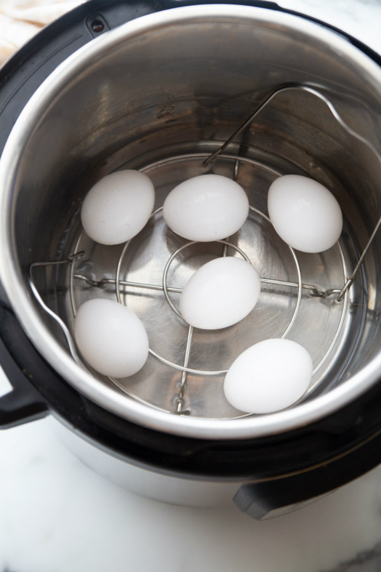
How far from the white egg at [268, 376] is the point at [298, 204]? 11.6cm.
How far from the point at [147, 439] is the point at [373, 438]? 12.4cm.
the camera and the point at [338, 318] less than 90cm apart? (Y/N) Y.
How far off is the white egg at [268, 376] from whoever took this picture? 49.4cm.
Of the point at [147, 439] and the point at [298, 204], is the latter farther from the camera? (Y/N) Y.
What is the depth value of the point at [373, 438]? 45.4cm.
